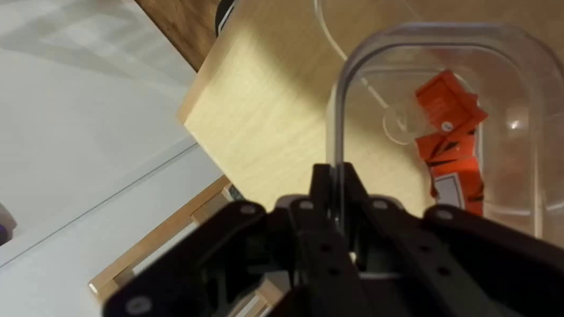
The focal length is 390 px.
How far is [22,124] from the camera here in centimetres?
119.0

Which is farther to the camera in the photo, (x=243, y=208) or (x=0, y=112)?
(x=0, y=112)

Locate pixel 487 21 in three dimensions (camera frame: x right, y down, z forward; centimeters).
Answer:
(13.6, -9.2, 26.7)

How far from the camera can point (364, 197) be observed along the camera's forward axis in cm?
14.0

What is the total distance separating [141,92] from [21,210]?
0.59 metres

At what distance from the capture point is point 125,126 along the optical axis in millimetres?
1353

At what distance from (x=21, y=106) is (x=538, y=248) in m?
1.44

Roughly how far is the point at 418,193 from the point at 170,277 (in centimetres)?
31.2

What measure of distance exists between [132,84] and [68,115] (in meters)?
0.27

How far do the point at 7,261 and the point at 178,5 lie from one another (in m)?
1.07

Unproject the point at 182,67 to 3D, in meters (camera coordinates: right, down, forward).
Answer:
(-0.417, -0.383, 1.618)

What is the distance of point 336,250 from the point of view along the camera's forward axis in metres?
0.10

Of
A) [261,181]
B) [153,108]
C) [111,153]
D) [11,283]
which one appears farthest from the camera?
[153,108]

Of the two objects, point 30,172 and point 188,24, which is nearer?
point 30,172

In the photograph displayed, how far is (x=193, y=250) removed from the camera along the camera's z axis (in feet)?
0.34

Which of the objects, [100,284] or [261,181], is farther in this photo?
[100,284]

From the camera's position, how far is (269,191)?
49.4 centimetres

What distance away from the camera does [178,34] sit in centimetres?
160.1

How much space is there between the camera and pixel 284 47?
0.37 metres

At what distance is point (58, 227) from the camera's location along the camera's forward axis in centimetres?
110.1

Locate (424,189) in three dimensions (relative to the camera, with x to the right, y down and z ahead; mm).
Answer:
(128, 28, 360)

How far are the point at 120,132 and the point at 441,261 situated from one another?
1384 mm

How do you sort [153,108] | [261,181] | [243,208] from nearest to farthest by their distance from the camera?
[243,208] → [261,181] → [153,108]
